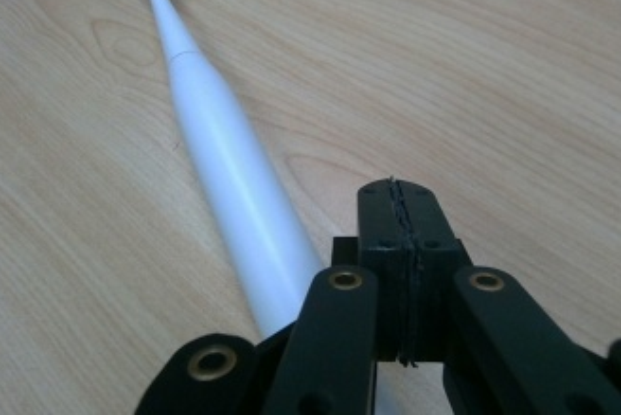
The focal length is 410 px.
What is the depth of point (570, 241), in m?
0.14
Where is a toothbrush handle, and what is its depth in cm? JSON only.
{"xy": [275, 258], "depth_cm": 10.7}
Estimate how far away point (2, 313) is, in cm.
13.3
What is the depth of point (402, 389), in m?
0.11
